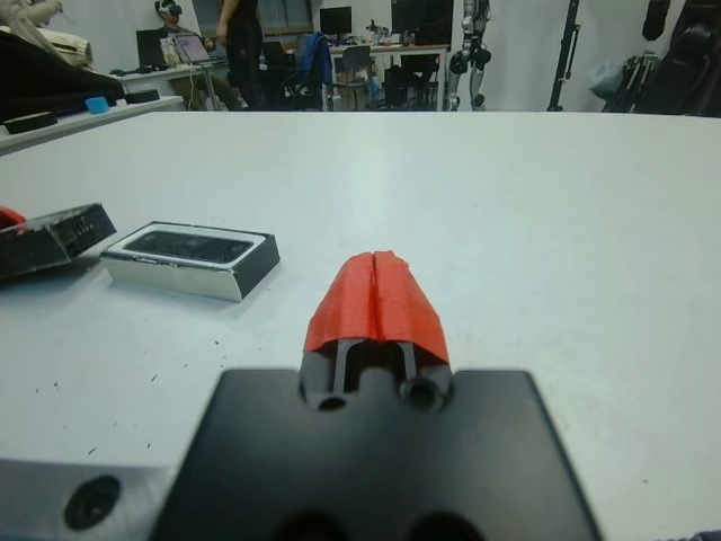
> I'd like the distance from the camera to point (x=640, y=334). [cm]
16.4 cm
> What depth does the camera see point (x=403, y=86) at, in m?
2.654 m
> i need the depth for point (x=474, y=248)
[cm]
23.5 cm
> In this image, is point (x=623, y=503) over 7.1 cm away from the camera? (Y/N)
Y
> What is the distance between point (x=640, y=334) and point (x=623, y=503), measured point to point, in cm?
9.0 cm
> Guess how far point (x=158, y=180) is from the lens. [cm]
40.6 cm
